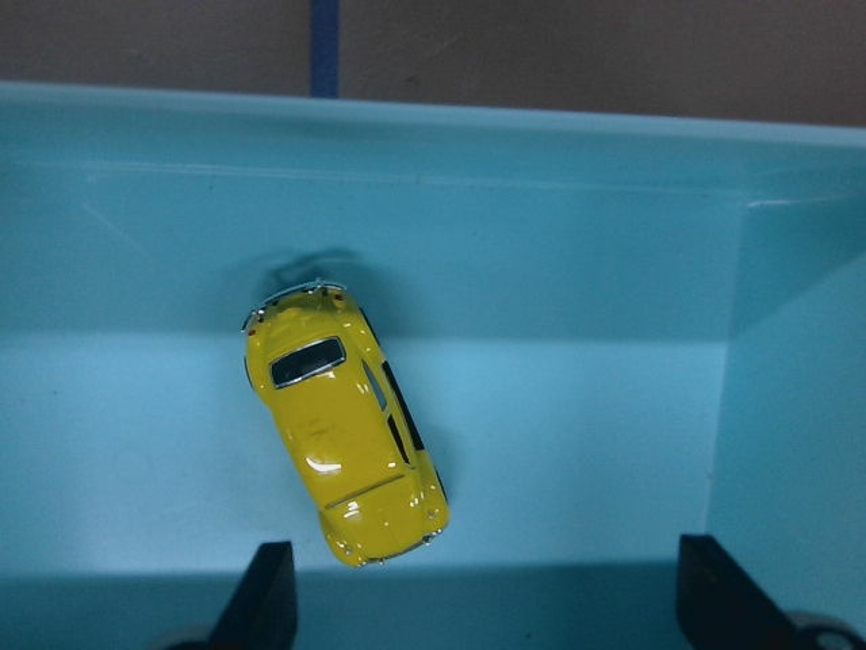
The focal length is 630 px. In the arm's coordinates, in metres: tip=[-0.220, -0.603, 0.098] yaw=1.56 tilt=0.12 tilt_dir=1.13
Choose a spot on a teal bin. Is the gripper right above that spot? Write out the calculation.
Teal bin: pixel (614, 305)
Where the gripper would land: (444, 443)
Gap right in the image: about 0.066 m
Gap up in the image: about 0.053 m
Image right, in the arm's axes = (cos(yaw), sin(yaw)) = (cos(1.56), sin(1.56)) = (0.011, 1.000)
Image up, in the arm's axes = (-sin(yaw), cos(yaw)) = (-1.000, 0.011)
Move = gap right * image right + gap up * image up = 0.066 * (0.011, 1.000) + 0.053 * (-1.000, 0.011) = (-0.052, 0.067) m
Goal = tip + move = (-0.220, -0.603) + (-0.052, 0.067) = (-0.272, -0.536) m
Length of the move = sqrt((-0.052)^2 + 0.067^2) = 0.085 m
Lined up (within 0.02 m)? 0.085 >= 0.02, so no
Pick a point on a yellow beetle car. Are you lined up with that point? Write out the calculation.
Yellow beetle car: pixel (317, 364)
Where the gripper would land: (444, 443)
Gap right in the image: about -0.043 m
Gap up in the image: about 0.041 m
Image right, in the arm's axes = (cos(yaw), sin(yaw)) = (cos(1.56), sin(1.56)) = (0.011, 1.000)
Image up, in the arm's axes = (-sin(yaw), cos(yaw)) = (-1.000, 0.011)
Move = gap right * image right + gap up * image up = -0.043 * (0.011, 1.000) + 0.041 * (-1.000, 0.011) = (-0.041, -0.043) m
Goal = tip + move = (-0.220, -0.603) + (-0.041, -0.043) = (-0.261, -0.646) m
Length of the move = sqrt((-0.041)^2 + (-0.043)^2) = 0.059 m
Lined up (within 0.02 m)? 0.059 >= 0.02, so no
